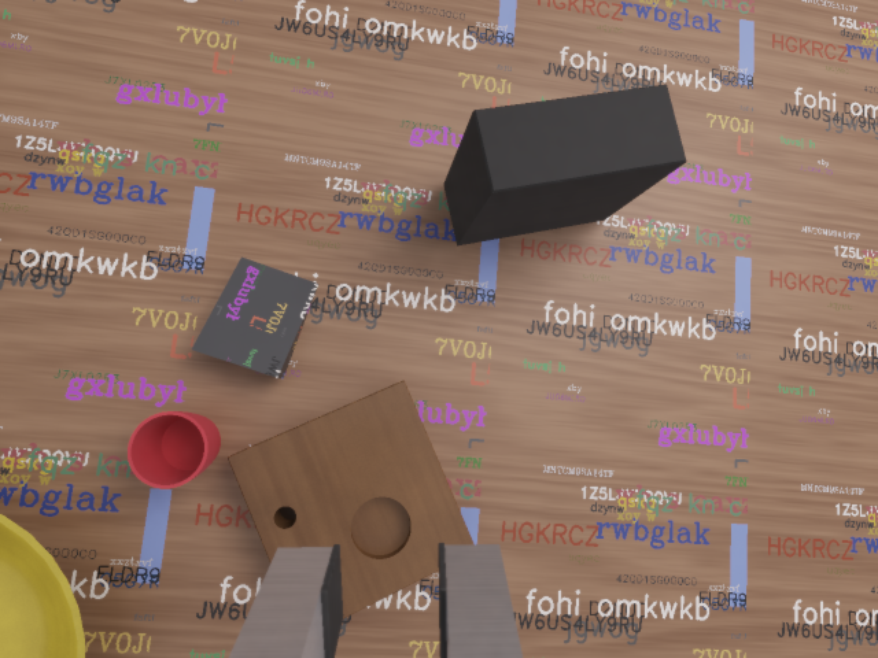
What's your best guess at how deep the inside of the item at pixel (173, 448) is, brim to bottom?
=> 3.3 cm
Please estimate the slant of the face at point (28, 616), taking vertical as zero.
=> 88 degrees
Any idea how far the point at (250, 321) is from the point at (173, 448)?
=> 7.6 cm
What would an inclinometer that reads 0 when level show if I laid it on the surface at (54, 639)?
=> 37 degrees
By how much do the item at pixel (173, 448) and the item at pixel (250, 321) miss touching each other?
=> 2.9 cm
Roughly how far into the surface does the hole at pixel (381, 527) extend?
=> 0.7 cm
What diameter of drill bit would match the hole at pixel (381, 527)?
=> 3.0 cm
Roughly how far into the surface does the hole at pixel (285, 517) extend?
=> 2.0 cm
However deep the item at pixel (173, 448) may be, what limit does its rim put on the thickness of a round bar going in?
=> 3.2 cm
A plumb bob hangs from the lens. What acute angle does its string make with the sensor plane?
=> 79 degrees
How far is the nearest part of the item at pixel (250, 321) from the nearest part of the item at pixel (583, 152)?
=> 8.1 cm
